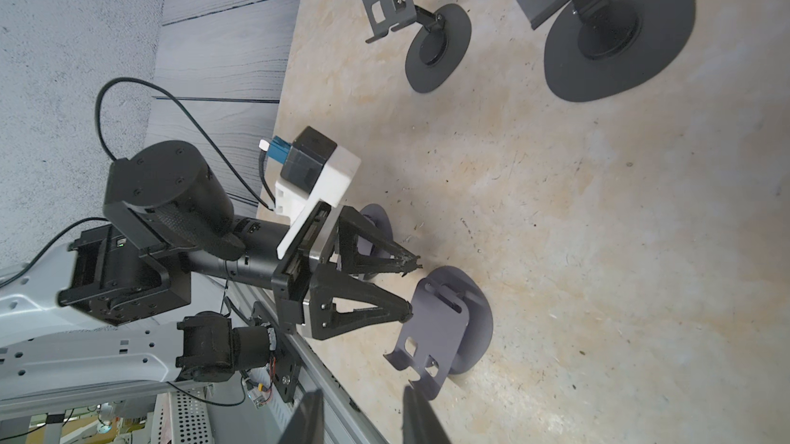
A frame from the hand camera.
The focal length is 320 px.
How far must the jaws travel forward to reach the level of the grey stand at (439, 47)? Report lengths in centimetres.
30.2 centimetres
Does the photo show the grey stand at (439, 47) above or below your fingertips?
above
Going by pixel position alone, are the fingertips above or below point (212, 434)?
above
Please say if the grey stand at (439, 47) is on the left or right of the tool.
right
